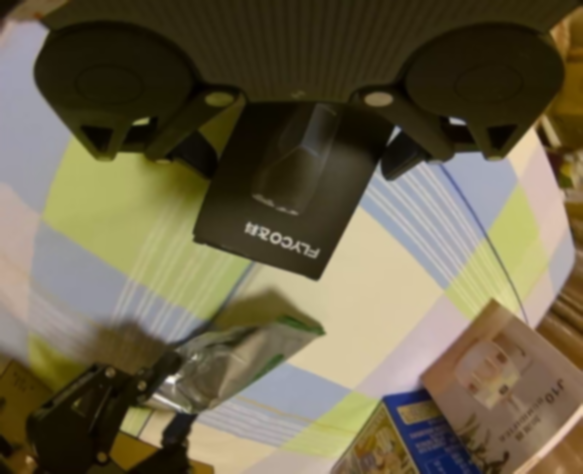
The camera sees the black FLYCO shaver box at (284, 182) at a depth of 12.2 cm.
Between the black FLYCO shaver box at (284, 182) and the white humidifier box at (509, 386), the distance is 27.5 cm.
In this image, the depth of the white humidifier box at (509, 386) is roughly 17.6 cm.
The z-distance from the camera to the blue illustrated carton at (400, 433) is 22.6 cm.
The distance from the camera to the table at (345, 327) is 22.6 cm.
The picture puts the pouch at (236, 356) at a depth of 17.2 cm.
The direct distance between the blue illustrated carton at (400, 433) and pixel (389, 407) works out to 3.9 cm.
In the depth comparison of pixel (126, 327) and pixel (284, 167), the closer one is pixel (284, 167).
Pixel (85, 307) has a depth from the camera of 17.6 cm.
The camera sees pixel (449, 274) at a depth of 22.9 cm.
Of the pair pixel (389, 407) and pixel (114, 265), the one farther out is pixel (389, 407).
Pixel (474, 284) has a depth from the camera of 24.1 cm.
